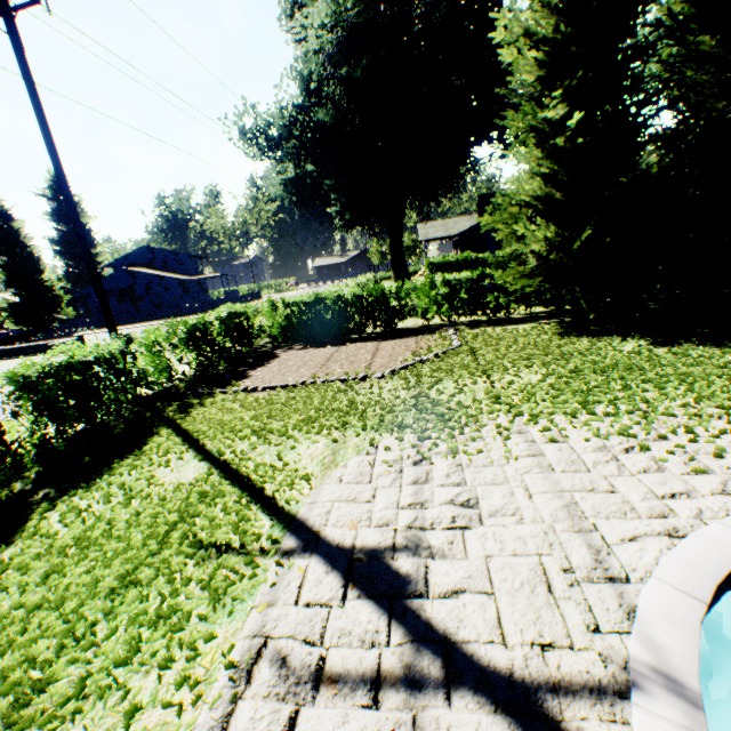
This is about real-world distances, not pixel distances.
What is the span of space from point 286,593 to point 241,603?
38 centimetres

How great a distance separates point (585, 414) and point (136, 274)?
171 feet

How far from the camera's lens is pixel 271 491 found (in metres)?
4.64

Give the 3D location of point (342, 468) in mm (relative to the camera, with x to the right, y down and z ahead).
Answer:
(-314, 1388, 4906)

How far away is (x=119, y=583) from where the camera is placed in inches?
135

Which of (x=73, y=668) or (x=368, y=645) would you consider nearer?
(x=368, y=645)

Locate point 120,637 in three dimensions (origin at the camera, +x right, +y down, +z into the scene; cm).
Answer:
(-196, 218, 293)

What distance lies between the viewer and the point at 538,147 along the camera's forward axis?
361 inches

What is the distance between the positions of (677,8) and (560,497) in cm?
1298

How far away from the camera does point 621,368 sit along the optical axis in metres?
6.75

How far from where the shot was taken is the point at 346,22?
742 inches

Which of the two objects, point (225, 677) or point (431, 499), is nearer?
point (225, 677)

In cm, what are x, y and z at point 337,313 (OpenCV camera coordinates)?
(-106, -196, 1380)

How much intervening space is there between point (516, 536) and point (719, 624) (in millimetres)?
1628

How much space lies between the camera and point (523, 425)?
17.4 ft

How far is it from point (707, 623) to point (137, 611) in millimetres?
4554

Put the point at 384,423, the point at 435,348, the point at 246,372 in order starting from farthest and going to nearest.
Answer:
the point at 246,372
the point at 435,348
the point at 384,423

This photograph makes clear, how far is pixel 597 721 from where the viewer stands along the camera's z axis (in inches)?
78.4

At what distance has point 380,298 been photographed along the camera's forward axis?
13234mm

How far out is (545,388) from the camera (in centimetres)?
639

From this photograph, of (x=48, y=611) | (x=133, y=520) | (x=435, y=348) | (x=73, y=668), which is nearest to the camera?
(x=73, y=668)

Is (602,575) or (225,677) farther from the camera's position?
(602,575)

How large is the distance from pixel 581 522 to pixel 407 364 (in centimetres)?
583
